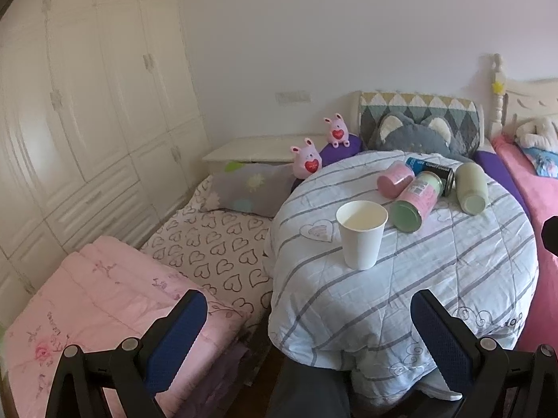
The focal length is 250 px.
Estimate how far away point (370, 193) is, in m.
0.535
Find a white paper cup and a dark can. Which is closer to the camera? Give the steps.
White paper cup: pixel (361, 234), depth ≈ 31.5 cm
Dark can: pixel (431, 168), depth ≈ 48.1 cm
Compare the depths: 31.5 < 48.1
Closer to the camera: white paper cup
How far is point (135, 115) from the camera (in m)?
1.352
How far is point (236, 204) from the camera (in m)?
1.323
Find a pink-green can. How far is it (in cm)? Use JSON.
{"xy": [417, 201], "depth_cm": 39.3}
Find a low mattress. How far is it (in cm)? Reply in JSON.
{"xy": [113, 298], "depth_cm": 59.1}
